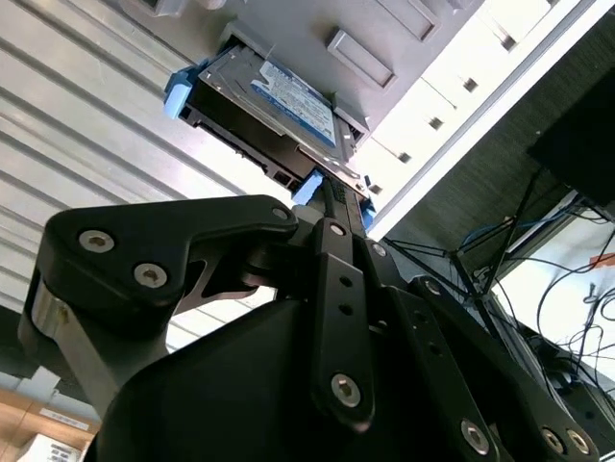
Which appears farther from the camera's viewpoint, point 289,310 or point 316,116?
point 316,116

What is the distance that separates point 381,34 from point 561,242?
4.055 feet

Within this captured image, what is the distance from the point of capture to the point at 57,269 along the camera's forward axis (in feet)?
0.23

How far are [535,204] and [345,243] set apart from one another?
138.8 centimetres

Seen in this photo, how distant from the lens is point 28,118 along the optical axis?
1.086 feet

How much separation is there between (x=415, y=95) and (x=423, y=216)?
1.06 m

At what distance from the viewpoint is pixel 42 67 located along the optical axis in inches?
12.18

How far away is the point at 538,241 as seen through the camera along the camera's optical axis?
124.5 centimetres

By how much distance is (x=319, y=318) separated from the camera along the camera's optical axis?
0.08 meters

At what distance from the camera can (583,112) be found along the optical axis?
1.06 meters

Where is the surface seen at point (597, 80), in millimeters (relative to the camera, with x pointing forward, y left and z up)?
(1075, -831, 423)

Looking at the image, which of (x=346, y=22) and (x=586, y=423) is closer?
(x=346, y=22)

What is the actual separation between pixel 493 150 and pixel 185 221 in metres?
1.29

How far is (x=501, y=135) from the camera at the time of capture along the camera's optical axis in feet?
3.82

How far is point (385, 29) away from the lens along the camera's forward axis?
0.28m

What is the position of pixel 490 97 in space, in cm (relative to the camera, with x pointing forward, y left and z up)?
(31.9, -15.6, 11.1)

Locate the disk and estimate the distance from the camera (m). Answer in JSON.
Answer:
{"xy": [274, 105], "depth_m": 0.202}

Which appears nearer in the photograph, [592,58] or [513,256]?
[592,58]
